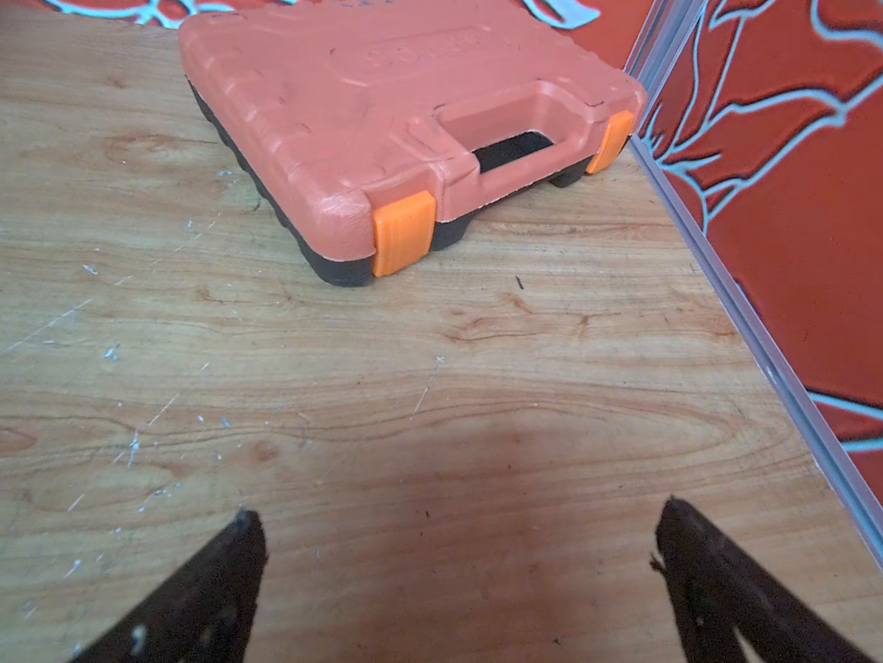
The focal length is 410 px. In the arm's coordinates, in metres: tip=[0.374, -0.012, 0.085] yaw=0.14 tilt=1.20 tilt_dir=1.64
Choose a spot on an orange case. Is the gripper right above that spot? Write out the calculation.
Orange case: pixel (362, 98)
Where the gripper would land: (429, 582)
Gap right in the picture ≈ -0.056 m
Gap up in the picture ≈ 0.198 m
Picture right, in the arm's axes = (cos(yaw), sin(yaw)) = (cos(0.14), sin(0.14)) = (0.990, 0.140)
Picture up, in the arm's axes = (-sin(yaw), cos(yaw)) = (-0.140, 0.990)
Move = gap right · picture right + gap up · picture up = -0.056 · (0.990, 0.140) + 0.198 · (-0.140, 0.990) = (-0.083, 0.188) m
Goal = tip + move = (0.374, -0.012) + (-0.083, 0.188) = (0.291, 0.176) m
Length of the move = √((-0.083)² + 0.188²) = 0.206 m
Lined up (within 0.02 m)? 0.206 ≥ 0.02, so no
